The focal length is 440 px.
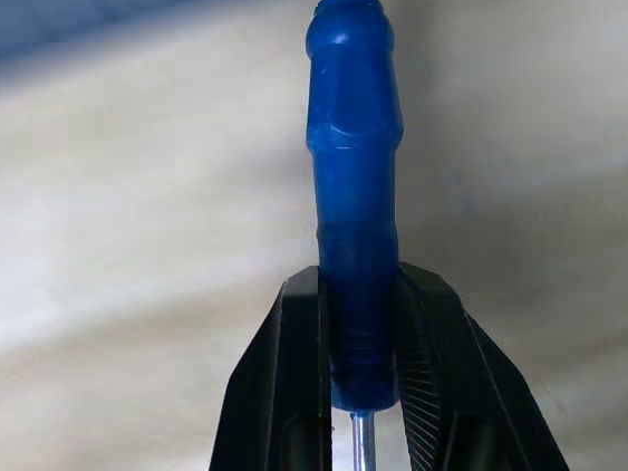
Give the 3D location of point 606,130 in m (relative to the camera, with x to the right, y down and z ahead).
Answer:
(0.096, -0.035, 0.142)

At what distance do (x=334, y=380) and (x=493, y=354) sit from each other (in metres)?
0.036

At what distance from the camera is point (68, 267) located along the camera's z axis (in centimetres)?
16.1

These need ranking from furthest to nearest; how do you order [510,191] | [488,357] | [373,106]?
[510,191]
[373,106]
[488,357]

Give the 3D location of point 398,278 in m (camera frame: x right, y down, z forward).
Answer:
(0.017, 0.009, 0.088)

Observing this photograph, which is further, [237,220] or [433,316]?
[237,220]

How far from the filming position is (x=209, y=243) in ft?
0.500

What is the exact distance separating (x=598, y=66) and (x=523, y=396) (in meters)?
0.134

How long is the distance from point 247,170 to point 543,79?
0.106 m

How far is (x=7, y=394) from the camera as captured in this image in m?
0.155

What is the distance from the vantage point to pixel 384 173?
0.090 meters

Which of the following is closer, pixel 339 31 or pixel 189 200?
pixel 339 31

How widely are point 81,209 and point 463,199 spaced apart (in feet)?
0.451

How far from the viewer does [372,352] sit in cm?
8.9

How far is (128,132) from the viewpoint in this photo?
168 mm

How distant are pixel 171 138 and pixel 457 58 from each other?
0.351 ft

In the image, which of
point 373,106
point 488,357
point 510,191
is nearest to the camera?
point 488,357

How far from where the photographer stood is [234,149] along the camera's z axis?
159 millimetres

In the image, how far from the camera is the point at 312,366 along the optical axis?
65 mm

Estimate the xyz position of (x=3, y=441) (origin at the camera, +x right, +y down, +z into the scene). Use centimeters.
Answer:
(-10.9, 7.3, 15.2)

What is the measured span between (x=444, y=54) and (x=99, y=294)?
149mm

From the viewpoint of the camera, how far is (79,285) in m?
0.159

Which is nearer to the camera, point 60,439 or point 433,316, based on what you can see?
point 433,316
